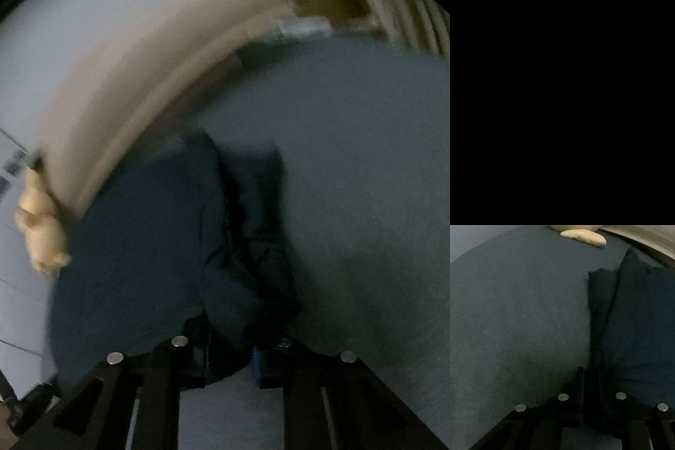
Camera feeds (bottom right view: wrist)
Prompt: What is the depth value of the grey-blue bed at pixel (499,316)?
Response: 5.5 in

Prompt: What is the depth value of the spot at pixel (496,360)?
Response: 4.6 in

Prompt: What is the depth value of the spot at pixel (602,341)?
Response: 4.9 in

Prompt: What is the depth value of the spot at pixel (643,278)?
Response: 7.3 in

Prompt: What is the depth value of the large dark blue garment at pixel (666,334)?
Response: 5.4 in

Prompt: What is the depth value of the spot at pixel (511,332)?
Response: 5.2 in

